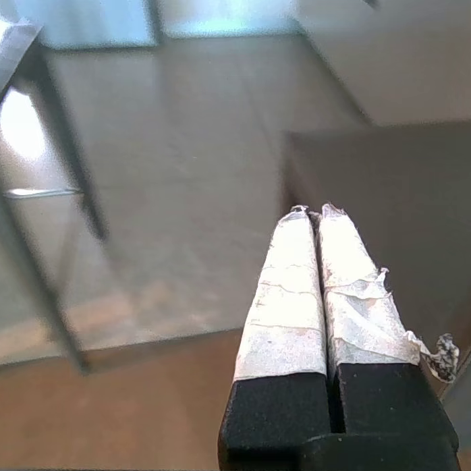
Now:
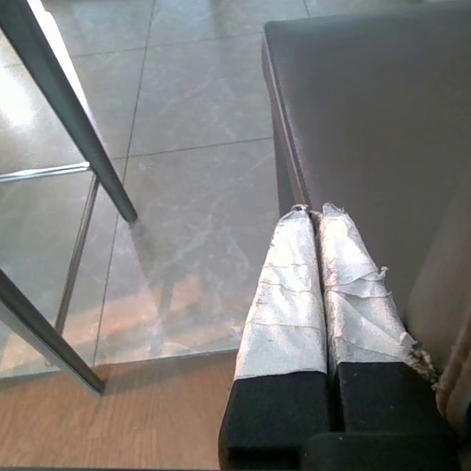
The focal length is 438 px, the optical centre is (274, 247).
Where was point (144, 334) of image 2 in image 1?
[120, 326]
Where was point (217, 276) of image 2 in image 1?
[181, 280]
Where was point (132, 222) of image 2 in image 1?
[103, 239]
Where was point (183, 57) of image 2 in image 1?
[140, 109]
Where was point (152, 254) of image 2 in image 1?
[122, 264]
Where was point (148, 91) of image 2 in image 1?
[109, 135]
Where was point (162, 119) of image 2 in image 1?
[124, 159]
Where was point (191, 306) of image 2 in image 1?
[160, 304]
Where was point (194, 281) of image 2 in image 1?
[161, 284]
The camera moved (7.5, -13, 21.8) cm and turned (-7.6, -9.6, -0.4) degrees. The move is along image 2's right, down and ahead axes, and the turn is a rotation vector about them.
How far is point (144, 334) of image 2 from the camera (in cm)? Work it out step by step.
In image 1: (120, 326)
Lens distortion: small
Corrected for the turn = (120, 326) rotated by (7.6, 9.6, 0.4) degrees = (200, 264)
Disparity in y = 264 - 334 = -70 px
Pixels from centre = 264 - 247 = 17 px
Depth = (focal length · move down - pixels from centre · move ahead) / disparity = (438 · (-13) - 17 · 21.8) / (-70) = (-5694 - 370.6) / (-70) = -6064.6 / (-70) = 86.6 cm
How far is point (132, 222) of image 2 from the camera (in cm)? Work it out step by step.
In image 1: (103, 239)
Lens distortion: small
Corrected for the turn = (103, 239) rotated by (7.6, 9.6, 0.4) degrees = (182, 181)
Disparity in x = 182 - 132 = 50 px
Pixels from centre = 182 - 274 = -92 px
Depth = (focal length · move right - pixels from centre · move ahead) / disparity = (438 · 7.5 - (-92) · 21.8) / 50 = (3285 - (-2005.6)) / 50 = 5290.6 / 50 = 105.8 cm
